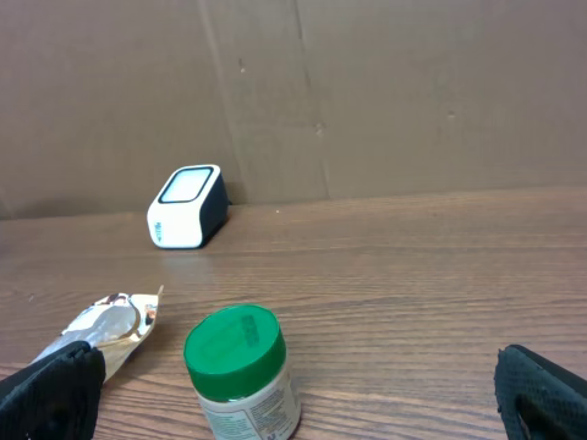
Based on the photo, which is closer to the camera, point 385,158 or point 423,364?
point 423,364

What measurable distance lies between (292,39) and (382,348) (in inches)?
17.22

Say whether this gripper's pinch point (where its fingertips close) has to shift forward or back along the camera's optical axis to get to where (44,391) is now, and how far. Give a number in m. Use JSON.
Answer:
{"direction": "back", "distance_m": 0.022}

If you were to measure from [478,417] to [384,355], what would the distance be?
0.087 meters

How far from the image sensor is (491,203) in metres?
0.540

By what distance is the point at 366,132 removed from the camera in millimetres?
594

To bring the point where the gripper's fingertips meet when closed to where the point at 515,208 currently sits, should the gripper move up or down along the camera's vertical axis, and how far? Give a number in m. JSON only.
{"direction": "up", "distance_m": 0.050}

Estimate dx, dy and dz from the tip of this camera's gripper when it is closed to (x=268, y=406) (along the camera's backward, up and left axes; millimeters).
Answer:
(-162, -86, 19)

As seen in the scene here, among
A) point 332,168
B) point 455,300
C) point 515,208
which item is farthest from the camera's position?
point 332,168

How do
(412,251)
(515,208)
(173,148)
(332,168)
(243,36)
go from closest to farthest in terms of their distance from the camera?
(412,251) → (515,208) → (243,36) → (332,168) → (173,148)

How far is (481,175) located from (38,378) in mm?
604

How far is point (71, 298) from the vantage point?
0.525 meters

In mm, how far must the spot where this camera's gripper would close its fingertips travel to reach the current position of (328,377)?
252

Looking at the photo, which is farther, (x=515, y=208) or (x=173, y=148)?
(x=173, y=148)

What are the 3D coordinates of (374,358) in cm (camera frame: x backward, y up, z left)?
(-33.4, -11.8, -6.9)

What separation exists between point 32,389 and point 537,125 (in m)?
0.609

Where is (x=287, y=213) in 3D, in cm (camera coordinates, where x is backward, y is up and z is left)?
(-64.0, 1.1, 0.8)

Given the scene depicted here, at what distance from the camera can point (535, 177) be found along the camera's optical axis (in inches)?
21.82

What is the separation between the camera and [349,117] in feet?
1.942

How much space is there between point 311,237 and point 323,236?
0.68 inches

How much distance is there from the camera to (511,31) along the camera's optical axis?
48.3 cm

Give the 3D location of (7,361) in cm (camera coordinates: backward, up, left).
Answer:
(-43.2, -15.1, 30.5)

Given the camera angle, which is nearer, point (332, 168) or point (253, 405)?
point (253, 405)

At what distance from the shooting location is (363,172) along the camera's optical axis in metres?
0.625

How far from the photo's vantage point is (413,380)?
0.306 meters

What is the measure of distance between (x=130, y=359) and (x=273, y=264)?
0.193m

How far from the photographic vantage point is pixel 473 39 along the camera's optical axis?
1.639 ft
